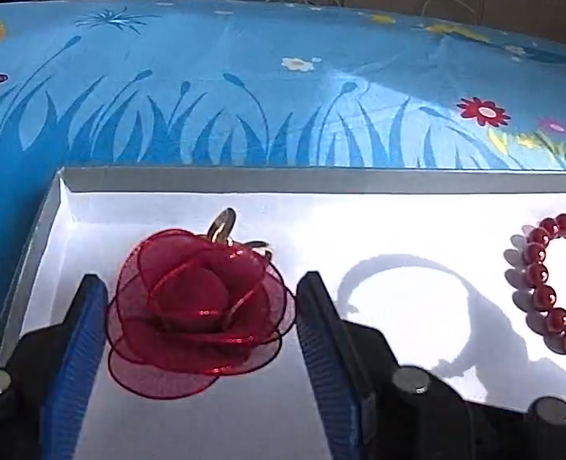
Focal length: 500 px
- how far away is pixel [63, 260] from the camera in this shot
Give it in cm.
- Around 17.7 centimetres.
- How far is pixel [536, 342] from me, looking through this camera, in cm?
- Around 18.7 centimetres.
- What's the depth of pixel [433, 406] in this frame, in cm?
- Around 7.6 centimetres.
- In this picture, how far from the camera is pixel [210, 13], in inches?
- Around 13.2 inches.
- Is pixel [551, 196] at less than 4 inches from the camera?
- No.
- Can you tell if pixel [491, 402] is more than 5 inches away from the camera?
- Yes.
